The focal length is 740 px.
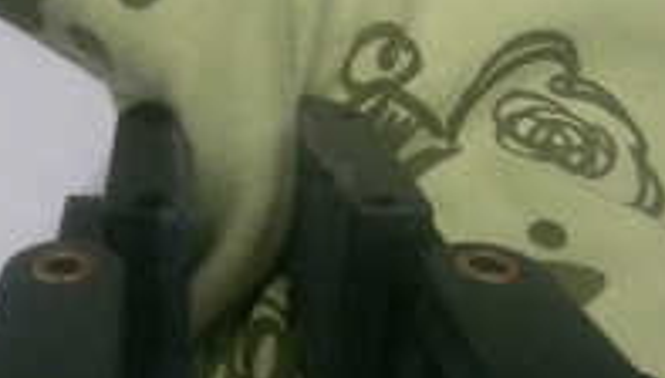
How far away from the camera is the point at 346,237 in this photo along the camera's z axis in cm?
8.6

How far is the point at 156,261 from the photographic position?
0.081 meters

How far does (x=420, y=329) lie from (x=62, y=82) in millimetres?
145

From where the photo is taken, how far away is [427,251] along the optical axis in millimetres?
86

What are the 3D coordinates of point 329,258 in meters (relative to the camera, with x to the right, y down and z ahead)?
(-0.001, 0.008, 0.091)

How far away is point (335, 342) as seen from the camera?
90mm

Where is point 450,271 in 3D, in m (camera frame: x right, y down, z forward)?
(0.012, 0.009, 0.082)

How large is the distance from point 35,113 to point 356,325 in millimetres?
135

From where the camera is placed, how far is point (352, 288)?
0.087 meters

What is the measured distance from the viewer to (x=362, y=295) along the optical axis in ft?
0.287

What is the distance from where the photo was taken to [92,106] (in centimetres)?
19.3

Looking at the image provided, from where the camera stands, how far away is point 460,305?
0.252ft

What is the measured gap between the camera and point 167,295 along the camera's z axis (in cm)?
8.3

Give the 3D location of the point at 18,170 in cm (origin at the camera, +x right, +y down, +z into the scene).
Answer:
(-8.2, -0.5, 18.2)
